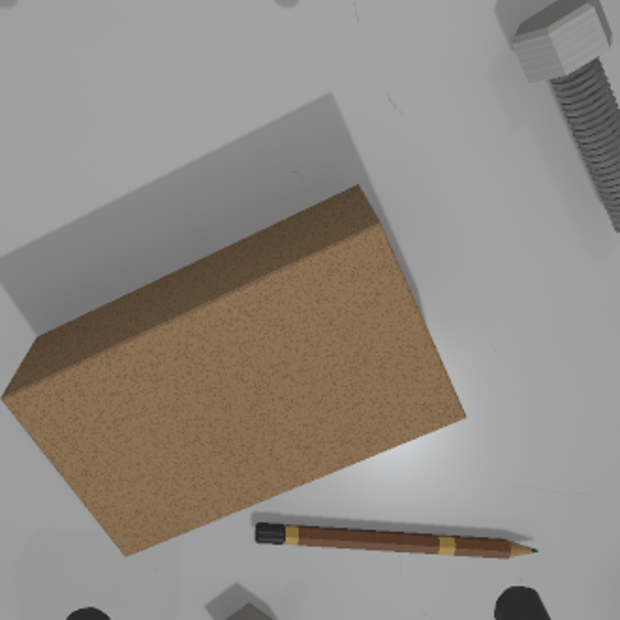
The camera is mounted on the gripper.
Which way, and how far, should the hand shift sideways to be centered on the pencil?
right by 5 centimeters
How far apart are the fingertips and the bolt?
approximately 18 centimeters
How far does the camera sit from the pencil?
approximately 30 centimeters
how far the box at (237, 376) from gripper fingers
approximately 10 centimeters
